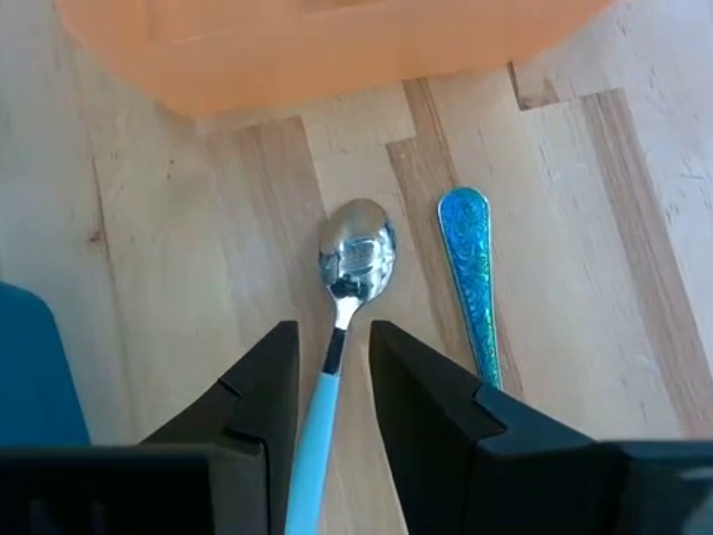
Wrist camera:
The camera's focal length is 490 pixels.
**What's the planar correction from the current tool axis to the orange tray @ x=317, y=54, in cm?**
Jog 0.5 cm to the left and 6.5 cm up.

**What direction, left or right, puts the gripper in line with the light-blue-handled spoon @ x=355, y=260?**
Going by the photo, right.

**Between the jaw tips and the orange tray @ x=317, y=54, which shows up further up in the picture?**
In the picture, the orange tray @ x=317, y=54 appears further up.

